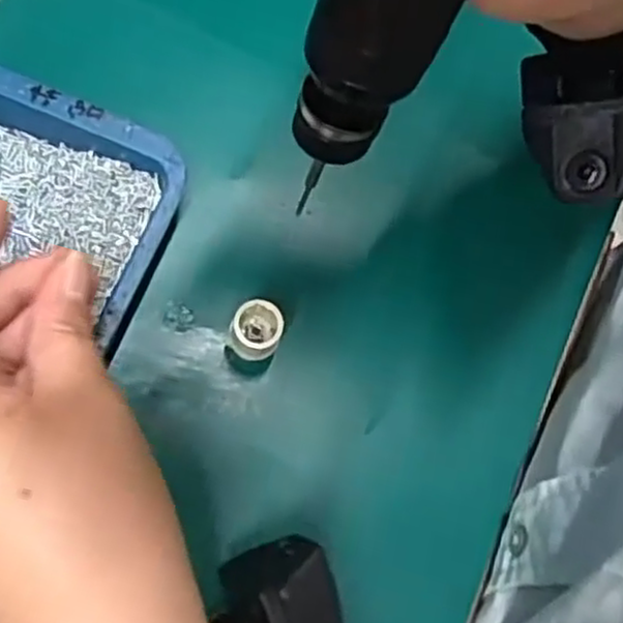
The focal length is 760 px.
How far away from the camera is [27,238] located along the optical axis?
31.1cm

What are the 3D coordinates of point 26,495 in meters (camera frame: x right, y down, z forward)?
(-0.068, 0.043, 0.180)

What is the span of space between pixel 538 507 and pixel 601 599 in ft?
0.285

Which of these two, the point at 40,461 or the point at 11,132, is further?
the point at 11,132

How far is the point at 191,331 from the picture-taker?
0.322 metres

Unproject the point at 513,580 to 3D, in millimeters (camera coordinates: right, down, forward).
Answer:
(72, 96, 289)

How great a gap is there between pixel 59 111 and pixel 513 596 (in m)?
0.257

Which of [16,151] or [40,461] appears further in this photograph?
[16,151]

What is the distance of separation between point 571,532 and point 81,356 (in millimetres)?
171

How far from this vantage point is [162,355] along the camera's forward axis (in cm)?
31.7

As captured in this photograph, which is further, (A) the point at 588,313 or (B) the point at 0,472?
(A) the point at 588,313

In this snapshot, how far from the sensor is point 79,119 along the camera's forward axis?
1.011ft

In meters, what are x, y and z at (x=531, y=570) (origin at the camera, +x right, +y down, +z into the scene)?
(0.076, 0.090, 0.281)

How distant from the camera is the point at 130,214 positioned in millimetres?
317

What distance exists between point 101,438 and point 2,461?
27 millimetres

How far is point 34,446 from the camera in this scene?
0.188 metres

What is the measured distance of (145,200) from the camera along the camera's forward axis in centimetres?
31.7

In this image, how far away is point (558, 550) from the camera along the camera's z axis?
10.66 inches

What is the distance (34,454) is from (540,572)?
0.179m

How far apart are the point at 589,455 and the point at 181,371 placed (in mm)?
157

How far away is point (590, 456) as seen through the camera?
0.268m

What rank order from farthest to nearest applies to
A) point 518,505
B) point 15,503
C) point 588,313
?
point 588,313
point 518,505
point 15,503

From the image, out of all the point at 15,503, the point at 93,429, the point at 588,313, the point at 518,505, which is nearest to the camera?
the point at 15,503
